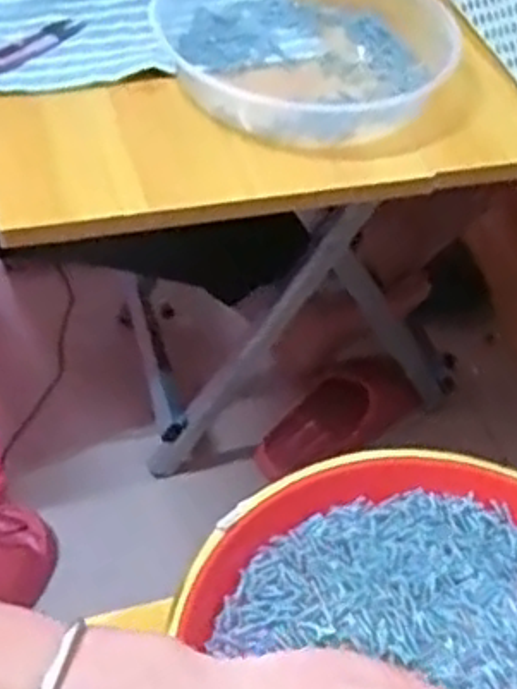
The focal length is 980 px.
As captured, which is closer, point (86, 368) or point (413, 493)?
point (413, 493)

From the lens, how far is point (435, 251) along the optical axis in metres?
1.259

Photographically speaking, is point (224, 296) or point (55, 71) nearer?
point (55, 71)

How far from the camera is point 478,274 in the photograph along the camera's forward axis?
1271mm

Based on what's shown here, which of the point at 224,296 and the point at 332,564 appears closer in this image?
the point at 332,564

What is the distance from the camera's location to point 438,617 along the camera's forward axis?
17.03 inches

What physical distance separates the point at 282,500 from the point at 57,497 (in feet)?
2.374

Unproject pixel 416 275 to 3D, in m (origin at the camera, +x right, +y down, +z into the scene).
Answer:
(0.208, -0.089, 1.281)

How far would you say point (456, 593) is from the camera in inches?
17.42

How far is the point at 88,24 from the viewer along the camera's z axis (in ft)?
2.847

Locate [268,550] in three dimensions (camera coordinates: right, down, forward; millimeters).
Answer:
(5, 98, 455)

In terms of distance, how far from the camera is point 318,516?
0.469 metres

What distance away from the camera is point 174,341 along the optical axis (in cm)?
135.5

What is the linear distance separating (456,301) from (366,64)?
1.649 ft

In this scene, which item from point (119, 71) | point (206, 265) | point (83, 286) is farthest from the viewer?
point (83, 286)

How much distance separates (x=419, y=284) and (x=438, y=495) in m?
0.833

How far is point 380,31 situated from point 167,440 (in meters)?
0.489

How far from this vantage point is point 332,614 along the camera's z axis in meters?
0.430

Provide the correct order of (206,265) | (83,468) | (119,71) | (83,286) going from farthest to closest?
(83,286), (83,468), (206,265), (119,71)

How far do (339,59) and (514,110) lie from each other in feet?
0.518

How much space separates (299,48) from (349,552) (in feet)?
1.766

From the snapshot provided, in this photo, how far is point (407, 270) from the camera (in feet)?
4.192

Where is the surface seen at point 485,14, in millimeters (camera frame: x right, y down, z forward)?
(203, -292, 884)
